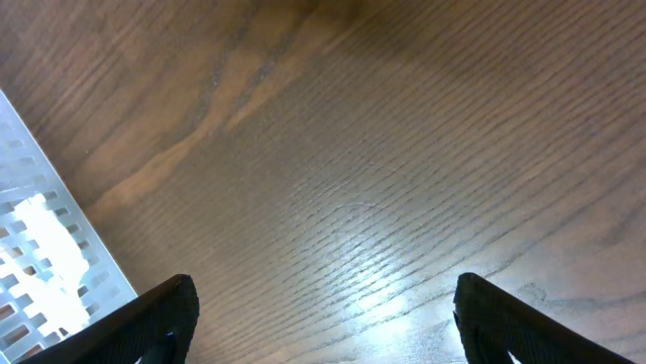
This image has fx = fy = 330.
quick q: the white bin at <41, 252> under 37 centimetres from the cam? yes
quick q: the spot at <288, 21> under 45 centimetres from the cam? yes
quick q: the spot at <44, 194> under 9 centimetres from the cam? no
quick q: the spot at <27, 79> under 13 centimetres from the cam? no
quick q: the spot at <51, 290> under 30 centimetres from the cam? yes
